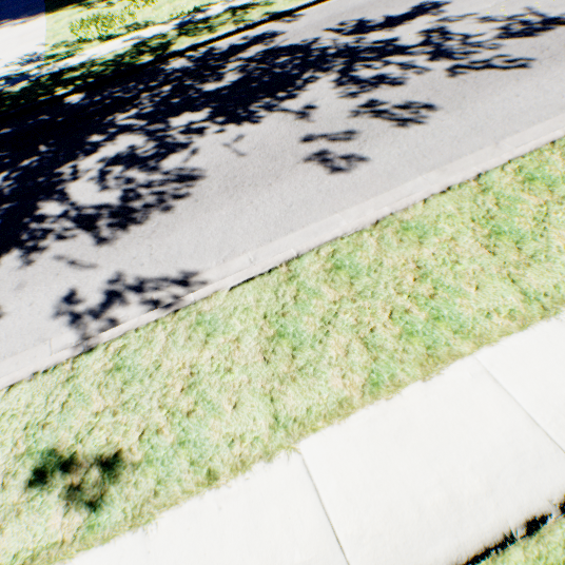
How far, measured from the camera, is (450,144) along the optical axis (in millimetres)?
5217

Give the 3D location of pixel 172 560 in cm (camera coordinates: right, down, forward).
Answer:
(-83, 210, 240)

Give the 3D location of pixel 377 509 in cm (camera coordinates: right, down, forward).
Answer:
(70, 168, 243)

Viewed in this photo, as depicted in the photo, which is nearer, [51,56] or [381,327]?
[381,327]

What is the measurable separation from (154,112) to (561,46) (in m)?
8.00

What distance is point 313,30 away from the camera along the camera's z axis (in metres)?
9.23

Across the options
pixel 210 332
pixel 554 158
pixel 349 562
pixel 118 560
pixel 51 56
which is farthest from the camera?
pixel 51 56

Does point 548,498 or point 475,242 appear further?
point 475,242

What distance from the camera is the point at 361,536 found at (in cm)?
234

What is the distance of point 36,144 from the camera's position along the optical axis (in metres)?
7.75

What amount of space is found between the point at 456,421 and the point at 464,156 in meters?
3.87

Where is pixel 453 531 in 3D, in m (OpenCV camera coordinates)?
(1.19, 1.74, 2.29)

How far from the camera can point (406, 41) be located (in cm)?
775

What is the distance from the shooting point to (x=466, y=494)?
7.91 ft

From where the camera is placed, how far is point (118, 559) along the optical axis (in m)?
2.46

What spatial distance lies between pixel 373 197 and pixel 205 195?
259 cm

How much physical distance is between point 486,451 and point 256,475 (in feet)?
5.91

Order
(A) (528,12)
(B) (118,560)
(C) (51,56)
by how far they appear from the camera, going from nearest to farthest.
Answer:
1. (B) (118,560)
2. (A) (528,12)
3. (C) (51,56)

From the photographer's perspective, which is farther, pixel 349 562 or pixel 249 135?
pixel 249 135

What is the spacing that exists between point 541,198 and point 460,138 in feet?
5.58

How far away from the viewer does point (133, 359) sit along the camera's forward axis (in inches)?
141

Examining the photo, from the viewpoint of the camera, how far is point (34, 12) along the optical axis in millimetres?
18334

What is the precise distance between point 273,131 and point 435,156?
9.32 feet
